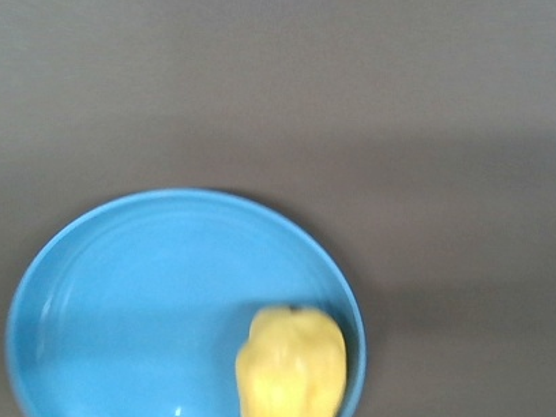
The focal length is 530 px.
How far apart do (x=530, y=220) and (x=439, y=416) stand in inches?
5.45

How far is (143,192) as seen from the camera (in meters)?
0.273

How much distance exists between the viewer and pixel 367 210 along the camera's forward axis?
29.9cm

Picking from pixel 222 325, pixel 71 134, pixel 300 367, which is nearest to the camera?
pixel 300 367

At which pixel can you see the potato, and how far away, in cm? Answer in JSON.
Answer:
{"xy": [290, 383], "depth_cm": 26.8}

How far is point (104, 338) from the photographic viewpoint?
0.309 metres

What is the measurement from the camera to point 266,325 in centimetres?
27.8

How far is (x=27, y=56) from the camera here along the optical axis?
280 mm

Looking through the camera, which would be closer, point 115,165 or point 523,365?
point 115,165

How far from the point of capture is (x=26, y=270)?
30.5 centimetres

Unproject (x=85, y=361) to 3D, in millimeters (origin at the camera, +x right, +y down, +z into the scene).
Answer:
(-115, 92, 311)

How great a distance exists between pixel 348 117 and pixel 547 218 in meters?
0.131

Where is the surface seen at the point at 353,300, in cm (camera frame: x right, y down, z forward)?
(4.3, 5.2, 29.3)

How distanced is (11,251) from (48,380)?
0.259ft

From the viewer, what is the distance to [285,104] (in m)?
0.286

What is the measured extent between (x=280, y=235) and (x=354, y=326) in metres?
0.070

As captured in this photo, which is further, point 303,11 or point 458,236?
point 458,236

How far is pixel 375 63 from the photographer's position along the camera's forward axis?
0.924ft
